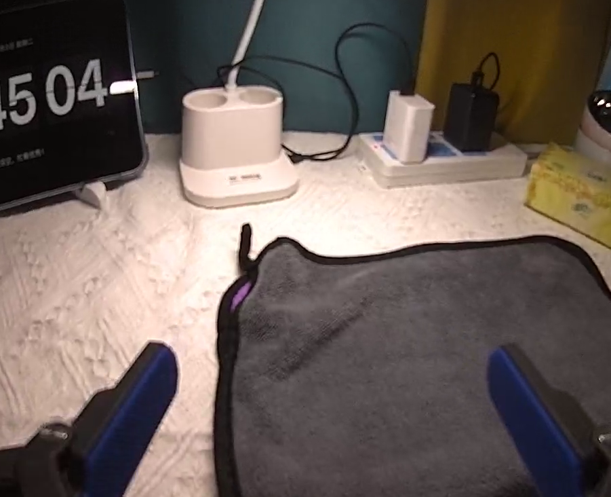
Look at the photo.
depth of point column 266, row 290 Point column 266, row 290 sits about 23.4 centimeters away.
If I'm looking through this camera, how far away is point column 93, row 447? Approximately 6.8 centimeters.
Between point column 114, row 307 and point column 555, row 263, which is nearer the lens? That would be point column 114, row 307.
